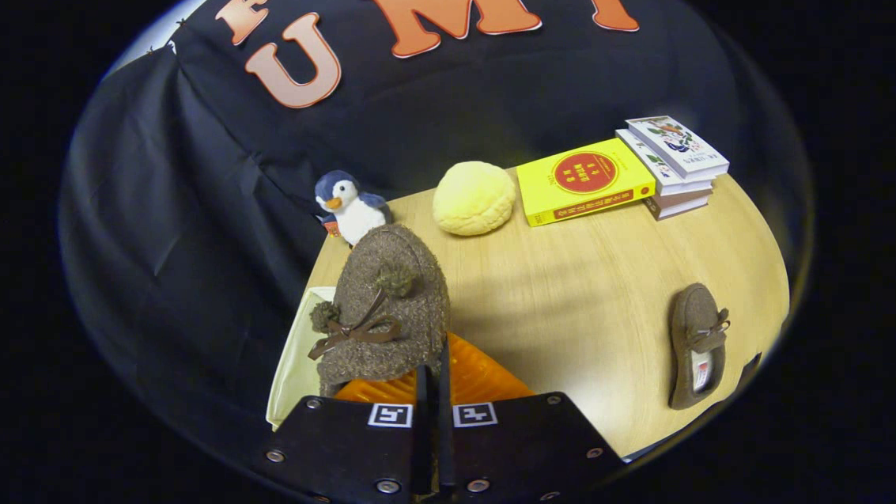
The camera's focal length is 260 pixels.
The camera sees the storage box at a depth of 27.6 cm.
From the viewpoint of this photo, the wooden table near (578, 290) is 36.2 cm away.
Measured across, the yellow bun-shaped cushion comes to 15.7 cm.
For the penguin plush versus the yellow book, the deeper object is the penguin plush.
